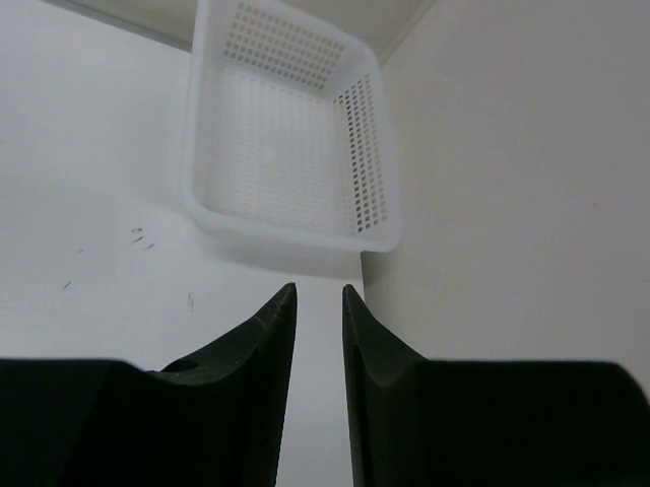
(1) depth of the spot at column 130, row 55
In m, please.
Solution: approx. 0.511 metres
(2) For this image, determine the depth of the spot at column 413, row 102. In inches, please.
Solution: approx. 22.6 inches
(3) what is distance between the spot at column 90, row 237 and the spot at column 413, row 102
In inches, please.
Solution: approx. 17.6 inches
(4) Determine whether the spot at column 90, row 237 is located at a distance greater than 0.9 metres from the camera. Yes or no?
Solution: no
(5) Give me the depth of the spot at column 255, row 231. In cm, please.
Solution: approx. 40.2 centimetres
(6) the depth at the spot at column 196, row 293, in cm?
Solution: approx. 44.1 centimetres
